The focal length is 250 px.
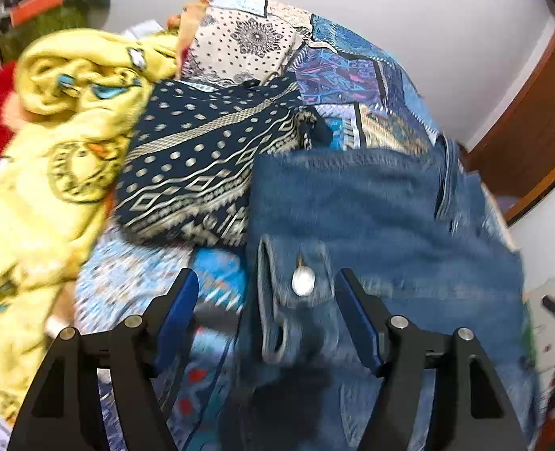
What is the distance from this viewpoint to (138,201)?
7.80 inches

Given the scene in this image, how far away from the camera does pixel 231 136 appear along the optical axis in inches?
10.24

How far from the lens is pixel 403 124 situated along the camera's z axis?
335 mm

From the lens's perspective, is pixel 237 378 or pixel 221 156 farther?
pixel 221 156

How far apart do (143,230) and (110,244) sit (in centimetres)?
5.6

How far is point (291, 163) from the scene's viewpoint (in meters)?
0.221

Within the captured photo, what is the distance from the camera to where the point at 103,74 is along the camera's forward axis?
0.716 feet

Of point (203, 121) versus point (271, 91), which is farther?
point (271, 91)

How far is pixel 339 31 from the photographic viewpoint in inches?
20.39

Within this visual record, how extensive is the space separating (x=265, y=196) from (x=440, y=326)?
0.230 meters

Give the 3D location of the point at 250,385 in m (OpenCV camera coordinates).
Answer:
(-0.019, 0.123, 0.158)

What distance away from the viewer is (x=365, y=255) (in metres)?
0.219

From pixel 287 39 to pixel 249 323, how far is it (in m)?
0.512

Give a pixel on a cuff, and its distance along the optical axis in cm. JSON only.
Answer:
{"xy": [297, 283], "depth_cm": 17.9}

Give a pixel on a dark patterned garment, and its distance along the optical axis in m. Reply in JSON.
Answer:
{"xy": [202, 168], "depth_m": 0.234}

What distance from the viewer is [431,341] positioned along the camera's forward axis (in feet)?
0.215

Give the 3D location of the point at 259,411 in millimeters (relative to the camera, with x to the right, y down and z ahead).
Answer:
(-12, 144, 149)

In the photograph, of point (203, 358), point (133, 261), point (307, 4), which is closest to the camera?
point (203, 358)

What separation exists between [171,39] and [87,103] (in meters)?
0.229

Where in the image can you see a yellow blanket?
(50,159)
